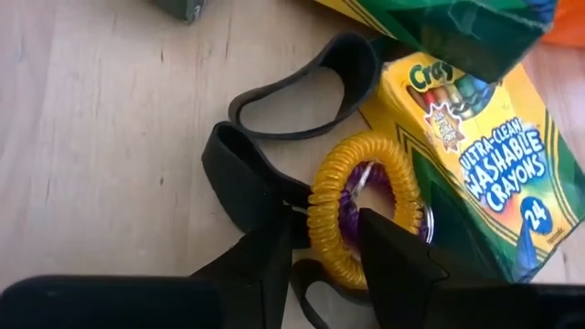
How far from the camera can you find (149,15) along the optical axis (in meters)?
0.110

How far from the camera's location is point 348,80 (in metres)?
0.128

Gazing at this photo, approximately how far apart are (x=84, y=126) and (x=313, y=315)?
10.4 cm

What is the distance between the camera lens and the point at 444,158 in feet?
0.372

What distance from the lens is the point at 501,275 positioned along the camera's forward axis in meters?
0.111

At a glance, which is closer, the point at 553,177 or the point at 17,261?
the point at 17,261

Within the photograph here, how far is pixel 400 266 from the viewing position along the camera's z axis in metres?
0.070

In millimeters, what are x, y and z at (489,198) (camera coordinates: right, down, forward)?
(77, 13, 116)

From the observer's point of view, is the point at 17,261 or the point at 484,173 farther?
the point at 484,173

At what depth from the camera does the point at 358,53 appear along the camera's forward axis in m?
0.117

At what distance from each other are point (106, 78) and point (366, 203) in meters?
0.108

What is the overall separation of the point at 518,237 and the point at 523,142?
43mm

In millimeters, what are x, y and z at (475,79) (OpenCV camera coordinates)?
(78, -38, 126)

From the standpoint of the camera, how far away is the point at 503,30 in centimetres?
9.7

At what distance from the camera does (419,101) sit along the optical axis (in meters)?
0.113

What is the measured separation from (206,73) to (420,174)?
94 millimetres

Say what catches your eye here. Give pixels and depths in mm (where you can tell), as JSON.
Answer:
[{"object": "crayon box", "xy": [483, 174], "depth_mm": 118}, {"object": "yellow coil ring", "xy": [366, 206]}, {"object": "black band", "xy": [302, 91]}]
